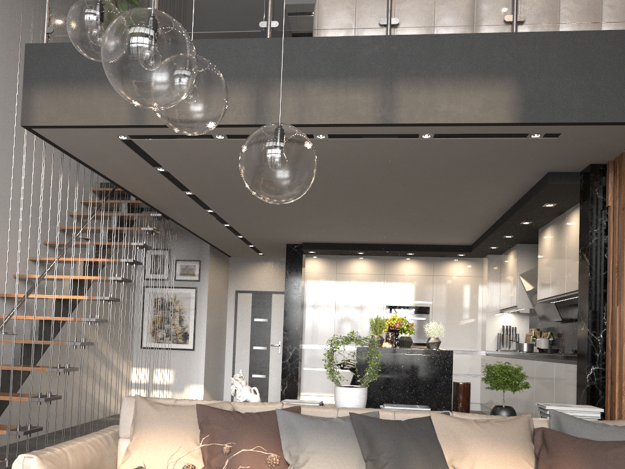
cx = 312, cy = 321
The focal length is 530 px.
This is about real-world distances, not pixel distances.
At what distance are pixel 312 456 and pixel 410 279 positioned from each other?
5.86 meters

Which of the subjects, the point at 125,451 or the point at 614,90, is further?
the point at 614,90

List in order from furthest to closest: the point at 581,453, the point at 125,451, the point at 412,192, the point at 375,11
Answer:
1. the point at 412,192
2. the point at 375,11
3. the point at 125,451
4. the point at 581,453

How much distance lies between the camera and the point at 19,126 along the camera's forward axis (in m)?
5.58

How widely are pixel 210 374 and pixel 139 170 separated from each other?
14.6 feet

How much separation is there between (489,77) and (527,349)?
384 centimetres

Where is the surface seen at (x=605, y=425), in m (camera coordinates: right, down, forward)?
(1.50, 0.53, 2.74)

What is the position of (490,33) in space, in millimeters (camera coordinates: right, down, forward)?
(1164, -1881, 3496)

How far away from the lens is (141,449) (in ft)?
9.21

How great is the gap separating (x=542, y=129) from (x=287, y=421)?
2.55 metres

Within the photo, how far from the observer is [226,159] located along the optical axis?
4371mm

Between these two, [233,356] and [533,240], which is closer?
[533,240]

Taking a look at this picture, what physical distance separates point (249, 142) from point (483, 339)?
693 cm

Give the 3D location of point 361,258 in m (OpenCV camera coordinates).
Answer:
(0.76, -0.98, 8.27)

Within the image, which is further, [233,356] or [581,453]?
[233,356]

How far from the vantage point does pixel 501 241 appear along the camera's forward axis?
268 inches

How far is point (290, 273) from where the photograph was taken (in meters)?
8.03

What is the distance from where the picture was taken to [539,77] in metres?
3.45

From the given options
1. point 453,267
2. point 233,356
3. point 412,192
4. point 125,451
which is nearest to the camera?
point 125,451

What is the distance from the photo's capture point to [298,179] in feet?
5.12

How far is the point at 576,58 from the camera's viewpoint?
343 centimetres

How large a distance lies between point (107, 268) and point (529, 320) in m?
6.06

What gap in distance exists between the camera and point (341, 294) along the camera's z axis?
27.1 ft
